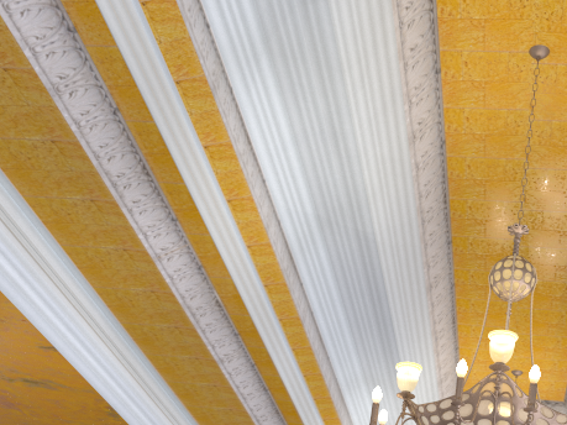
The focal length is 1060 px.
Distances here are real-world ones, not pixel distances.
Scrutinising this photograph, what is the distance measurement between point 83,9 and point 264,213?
1.77m

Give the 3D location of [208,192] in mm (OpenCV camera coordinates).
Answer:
(-344, -80, 5050)

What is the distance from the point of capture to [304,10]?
4.59m

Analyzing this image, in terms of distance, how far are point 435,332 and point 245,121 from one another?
3.29 meters

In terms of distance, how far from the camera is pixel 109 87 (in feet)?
14.0

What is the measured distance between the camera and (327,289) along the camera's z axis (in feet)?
21.5

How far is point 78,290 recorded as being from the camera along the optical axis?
563 centimetres

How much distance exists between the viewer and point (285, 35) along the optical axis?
186 inches

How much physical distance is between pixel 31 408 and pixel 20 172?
1.68m

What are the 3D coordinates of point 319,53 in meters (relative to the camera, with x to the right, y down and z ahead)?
(0.15, -0.64, 4.80)

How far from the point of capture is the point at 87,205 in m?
4.89

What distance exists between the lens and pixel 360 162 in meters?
5.46

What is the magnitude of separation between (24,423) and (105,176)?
7.03 ft

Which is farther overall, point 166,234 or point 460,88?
point 460,88

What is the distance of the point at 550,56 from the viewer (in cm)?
533

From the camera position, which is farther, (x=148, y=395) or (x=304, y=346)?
(x=304, y=346)

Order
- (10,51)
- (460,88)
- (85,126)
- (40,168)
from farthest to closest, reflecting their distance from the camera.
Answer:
(460,88), (40,168), (85,126), (10,51)

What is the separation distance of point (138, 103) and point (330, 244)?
2.10 metres

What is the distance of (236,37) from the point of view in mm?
4623

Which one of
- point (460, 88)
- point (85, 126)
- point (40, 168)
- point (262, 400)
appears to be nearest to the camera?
point (85, 126)

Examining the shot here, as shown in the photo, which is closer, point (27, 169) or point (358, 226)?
point (27, 169)

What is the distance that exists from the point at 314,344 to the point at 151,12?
3.08 m

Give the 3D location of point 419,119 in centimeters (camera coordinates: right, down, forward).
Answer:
(69, -45, 568)
